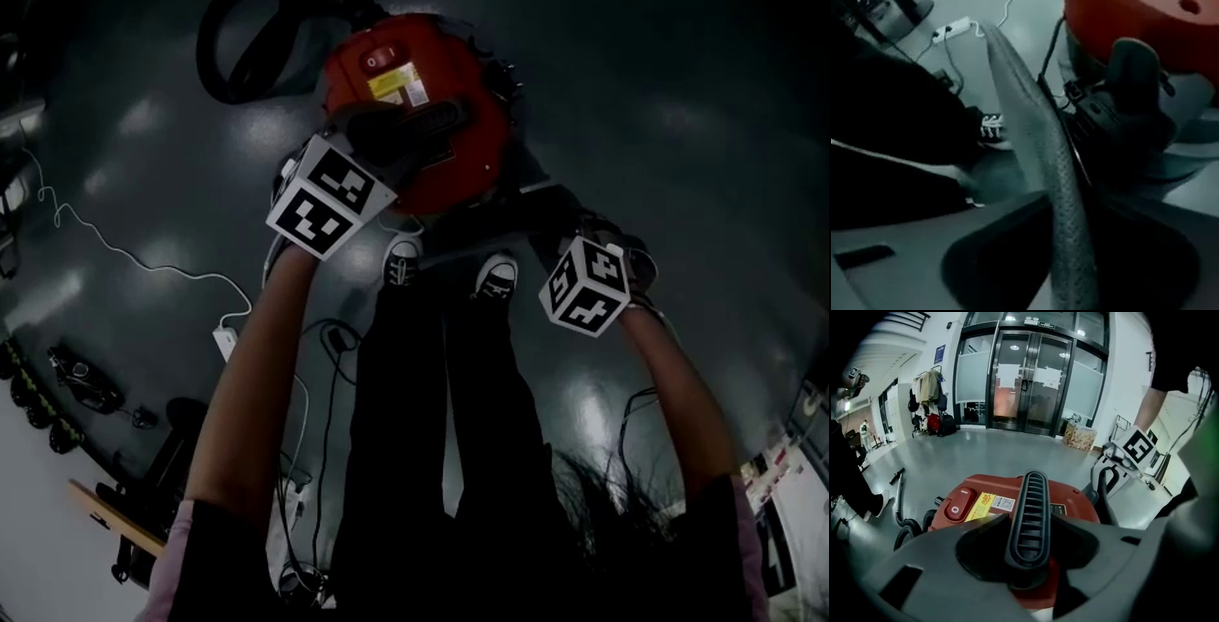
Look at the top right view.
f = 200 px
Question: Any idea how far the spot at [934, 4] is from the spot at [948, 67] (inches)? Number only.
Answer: 36.9

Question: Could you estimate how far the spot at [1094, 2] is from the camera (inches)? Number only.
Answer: 4.4

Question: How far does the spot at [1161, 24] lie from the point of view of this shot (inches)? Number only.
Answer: 3.2

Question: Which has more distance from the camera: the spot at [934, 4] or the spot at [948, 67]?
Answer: spot at [934, 4]

